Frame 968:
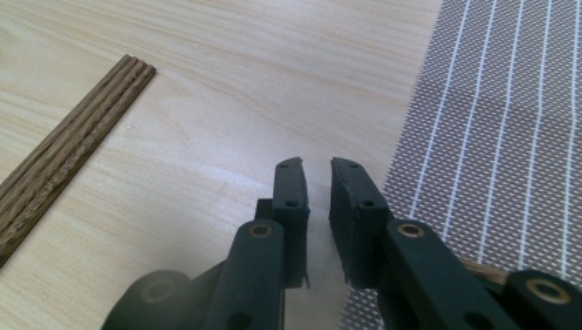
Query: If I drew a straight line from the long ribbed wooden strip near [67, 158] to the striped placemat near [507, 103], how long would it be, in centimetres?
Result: 19.1 centimetres.
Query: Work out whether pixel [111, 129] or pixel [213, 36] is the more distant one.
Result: Pixel [213, 36].
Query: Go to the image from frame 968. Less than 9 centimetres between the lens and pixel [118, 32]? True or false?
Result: False.
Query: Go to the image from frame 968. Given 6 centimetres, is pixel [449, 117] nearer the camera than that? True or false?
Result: False.
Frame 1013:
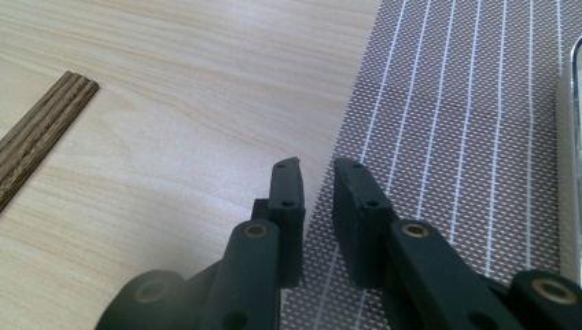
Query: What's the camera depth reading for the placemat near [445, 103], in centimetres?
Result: 13.2 centimetres.
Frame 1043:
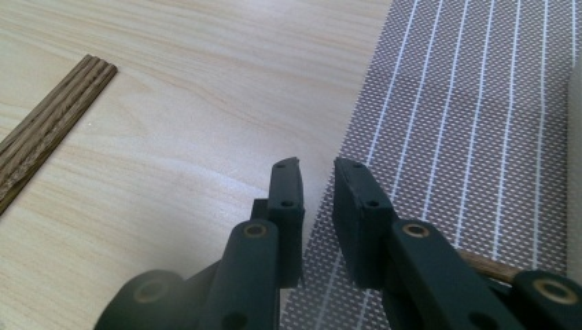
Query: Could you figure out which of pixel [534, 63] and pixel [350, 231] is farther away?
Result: Pixel [534, 63].
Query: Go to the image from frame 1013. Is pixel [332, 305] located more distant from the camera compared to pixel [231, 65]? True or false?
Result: False.
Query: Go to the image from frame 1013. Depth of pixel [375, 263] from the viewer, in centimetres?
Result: 7.5 centimetres.
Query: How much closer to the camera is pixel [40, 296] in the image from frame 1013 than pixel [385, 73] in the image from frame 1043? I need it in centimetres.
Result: 3.4 centimetres.
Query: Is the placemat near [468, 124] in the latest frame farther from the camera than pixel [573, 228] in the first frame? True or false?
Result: True.
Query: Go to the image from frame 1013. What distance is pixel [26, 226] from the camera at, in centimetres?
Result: 11.9 centimetres.
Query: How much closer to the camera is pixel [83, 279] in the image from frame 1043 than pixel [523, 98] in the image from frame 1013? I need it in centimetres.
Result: 2.2 centimetres.
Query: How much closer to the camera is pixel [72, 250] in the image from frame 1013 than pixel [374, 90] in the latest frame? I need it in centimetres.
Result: 2.4 centimetres.
